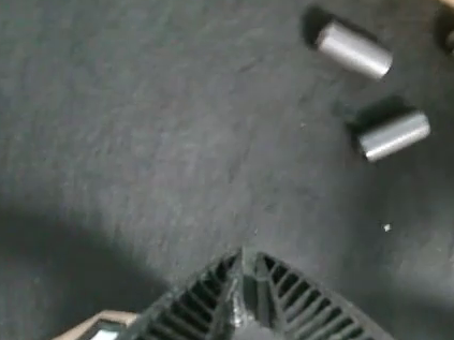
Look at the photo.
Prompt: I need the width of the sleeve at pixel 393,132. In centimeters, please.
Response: 1.6 cm

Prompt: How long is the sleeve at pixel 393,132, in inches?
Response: 1.5 in

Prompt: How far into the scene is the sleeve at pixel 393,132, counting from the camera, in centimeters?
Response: 24.8 cm

